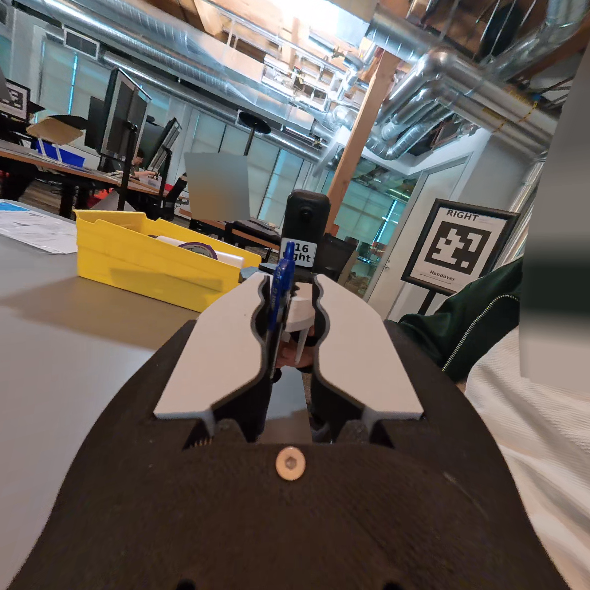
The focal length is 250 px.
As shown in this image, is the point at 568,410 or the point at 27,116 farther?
the point at 27,116

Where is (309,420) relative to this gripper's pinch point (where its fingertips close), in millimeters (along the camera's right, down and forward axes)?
(18, 156, 144)

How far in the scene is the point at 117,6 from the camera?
3510 millimetres

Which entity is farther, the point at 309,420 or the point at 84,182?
the point at 84,182

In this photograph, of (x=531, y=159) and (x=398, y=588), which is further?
(x=531, y=159)

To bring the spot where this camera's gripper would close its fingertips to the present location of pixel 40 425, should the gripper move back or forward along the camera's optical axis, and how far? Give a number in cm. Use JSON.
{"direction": "forward", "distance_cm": 3.2}

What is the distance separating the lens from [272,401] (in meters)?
0.292

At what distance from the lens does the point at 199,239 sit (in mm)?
581

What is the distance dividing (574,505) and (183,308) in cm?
47.7

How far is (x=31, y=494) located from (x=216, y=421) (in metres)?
0.173

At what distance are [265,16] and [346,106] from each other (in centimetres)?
152.9

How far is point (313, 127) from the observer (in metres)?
4.620

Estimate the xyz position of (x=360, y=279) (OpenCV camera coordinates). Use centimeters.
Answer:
(125.8, -30.5, 476.7)

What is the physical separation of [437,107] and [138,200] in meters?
4.039

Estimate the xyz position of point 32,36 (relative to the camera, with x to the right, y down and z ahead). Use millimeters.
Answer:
(-5186, -5113, 4888)

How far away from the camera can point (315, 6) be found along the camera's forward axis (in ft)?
6.539

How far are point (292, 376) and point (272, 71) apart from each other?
512.3cm

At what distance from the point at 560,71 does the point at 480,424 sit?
11.761ft

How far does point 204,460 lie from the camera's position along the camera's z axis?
0.051 metres

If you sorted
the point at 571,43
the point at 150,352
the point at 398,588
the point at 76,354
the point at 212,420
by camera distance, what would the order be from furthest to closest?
the point at 571,43, the point at 150,352, the point at 76,354, the point at 212,420, the point at 398,588

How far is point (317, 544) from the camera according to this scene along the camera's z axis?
0.040 metres

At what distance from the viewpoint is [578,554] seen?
161 millimetres

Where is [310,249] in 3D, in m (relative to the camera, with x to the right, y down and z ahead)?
(0.017, -0.051, 0.274)

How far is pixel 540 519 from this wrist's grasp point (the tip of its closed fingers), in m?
0.250

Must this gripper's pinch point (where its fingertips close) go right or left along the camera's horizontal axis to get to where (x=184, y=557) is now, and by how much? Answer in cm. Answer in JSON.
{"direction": "left", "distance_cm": 1.6}

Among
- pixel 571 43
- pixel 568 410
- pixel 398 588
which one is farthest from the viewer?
pixel 571 43

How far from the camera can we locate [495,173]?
2661mm
